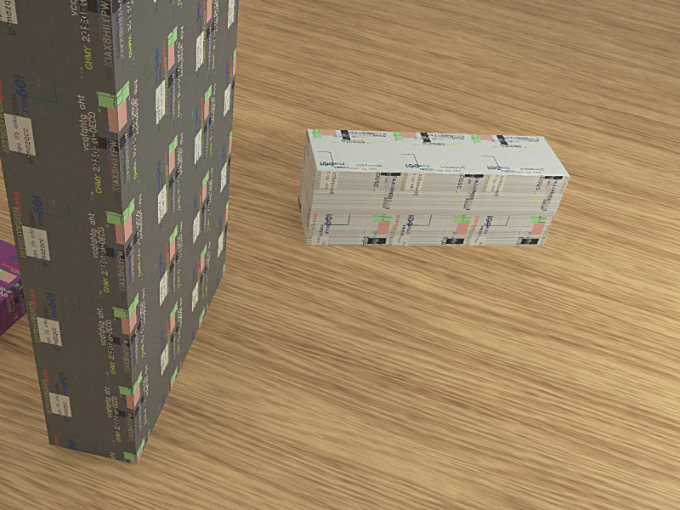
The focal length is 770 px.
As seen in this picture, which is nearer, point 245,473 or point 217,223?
point 245,473

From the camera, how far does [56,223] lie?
35.6 cm

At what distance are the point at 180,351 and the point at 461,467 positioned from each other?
0.200m

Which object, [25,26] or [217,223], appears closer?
[25,26]

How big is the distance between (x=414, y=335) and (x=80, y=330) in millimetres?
267

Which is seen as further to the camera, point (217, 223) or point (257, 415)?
point (217, 223)

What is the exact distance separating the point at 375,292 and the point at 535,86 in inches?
18.19

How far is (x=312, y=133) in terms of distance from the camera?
0.643 meters

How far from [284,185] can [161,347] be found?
28.3 centimetres

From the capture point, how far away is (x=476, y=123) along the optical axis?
856 millimetres

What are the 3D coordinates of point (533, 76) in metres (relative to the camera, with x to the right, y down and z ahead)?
(0.244, -0.226, 0.972)

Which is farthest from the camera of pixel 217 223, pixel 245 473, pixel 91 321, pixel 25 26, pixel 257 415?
pixel 217 223

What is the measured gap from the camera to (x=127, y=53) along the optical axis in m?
0.311

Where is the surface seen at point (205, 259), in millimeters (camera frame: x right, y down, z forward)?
(-93, 3, 532)

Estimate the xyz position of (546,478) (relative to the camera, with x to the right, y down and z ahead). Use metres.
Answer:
(0.134, 0.145, 0.499)

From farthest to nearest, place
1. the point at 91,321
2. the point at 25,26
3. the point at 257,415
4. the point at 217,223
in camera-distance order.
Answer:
the point at 217,223, the point at 257,415, the point at 91,321, the point at 25,26

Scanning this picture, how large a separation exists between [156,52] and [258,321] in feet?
0.883

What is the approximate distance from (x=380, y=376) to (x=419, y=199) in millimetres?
163

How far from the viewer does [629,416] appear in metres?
0.550

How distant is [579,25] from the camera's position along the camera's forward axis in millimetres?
1127

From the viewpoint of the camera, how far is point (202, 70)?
1.395 feet

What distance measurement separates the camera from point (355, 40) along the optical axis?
0.983 metres

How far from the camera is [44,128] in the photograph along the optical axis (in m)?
0.324
